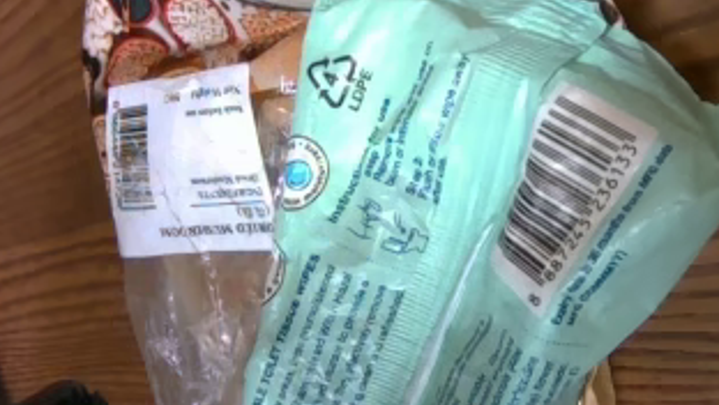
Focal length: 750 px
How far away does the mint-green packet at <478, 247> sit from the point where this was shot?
4.5 inches
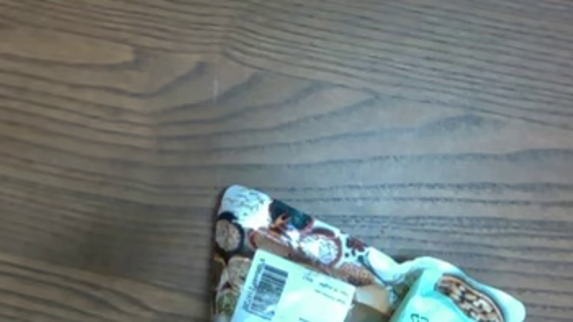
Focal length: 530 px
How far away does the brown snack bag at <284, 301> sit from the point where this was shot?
9.5 inches
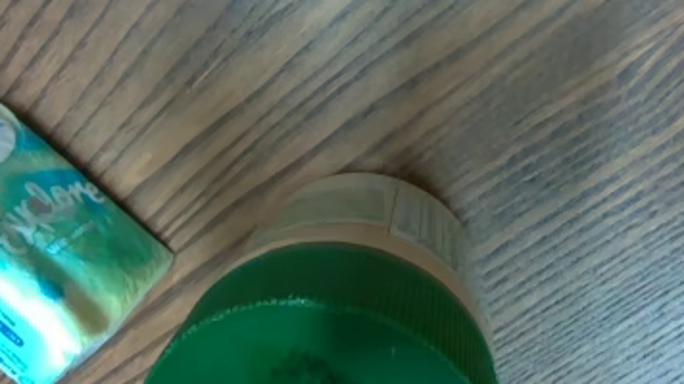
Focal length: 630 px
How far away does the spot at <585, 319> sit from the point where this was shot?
7.1 inches
